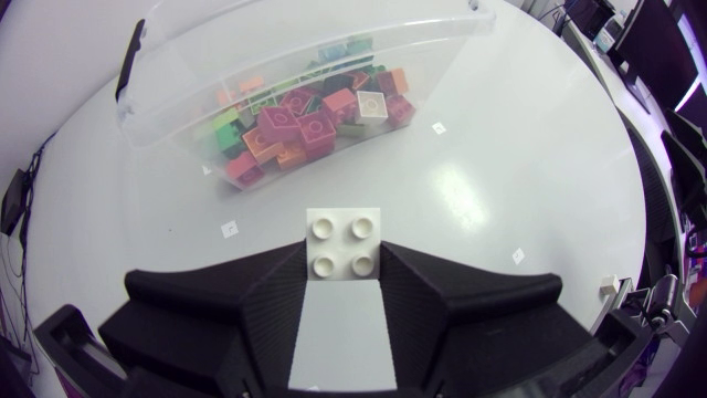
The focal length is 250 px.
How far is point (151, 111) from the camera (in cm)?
9.5
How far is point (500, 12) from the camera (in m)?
0.475
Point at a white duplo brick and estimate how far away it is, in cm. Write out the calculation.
Position in the image: (344, 243)
Opposite edges: (343, 208), (343, 280)
Apparent span = 280 − 208 = 72 px
Physical span ≈ 3.2 cm
Distance from the camera = focal length × physical span / apparent span = 250 × 3.2 / 72 = 11.1 cm
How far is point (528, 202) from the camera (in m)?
0.270
